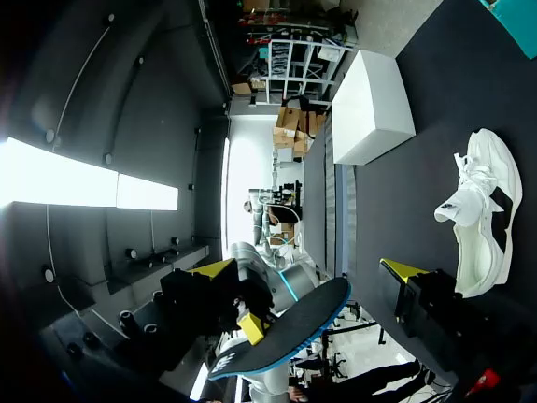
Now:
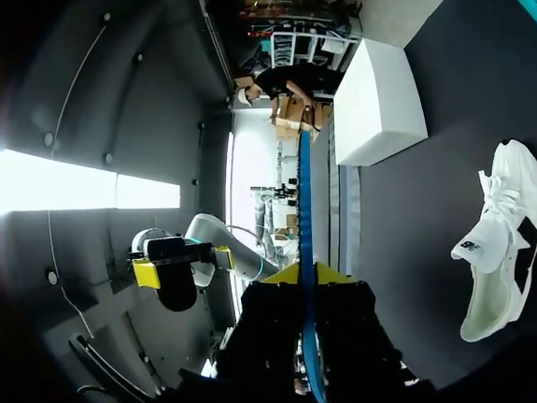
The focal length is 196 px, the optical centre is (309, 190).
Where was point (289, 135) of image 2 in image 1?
[284, 142]
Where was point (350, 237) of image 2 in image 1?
[346, 234]
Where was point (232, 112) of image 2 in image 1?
[228, 118]
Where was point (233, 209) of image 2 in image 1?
[228, 216]
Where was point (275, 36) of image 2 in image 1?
[273, 44]
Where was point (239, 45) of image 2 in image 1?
[237, 52]
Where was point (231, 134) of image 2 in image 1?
[227, 140]
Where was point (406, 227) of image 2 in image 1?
[399, 216]
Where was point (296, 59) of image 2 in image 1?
[292, 66]
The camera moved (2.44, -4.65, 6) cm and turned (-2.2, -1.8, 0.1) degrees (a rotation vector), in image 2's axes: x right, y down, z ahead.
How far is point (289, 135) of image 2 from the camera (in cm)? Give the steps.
In image 1: (284, 142)
Lens distortion: small
Corrected for the turn = (284, 142) rotated by (2.2, 1.8, -0.1) degrees = (290, 134)
Disparity in x = 290 - 289 = 1 px, too small to triangulate
Estimated depth ≈ 242.7 cm
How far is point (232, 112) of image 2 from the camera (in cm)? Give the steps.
In image 1: (228, 118)
Lens distortion: too large to triangulate
Estimated depth ≈ 465.5 cm
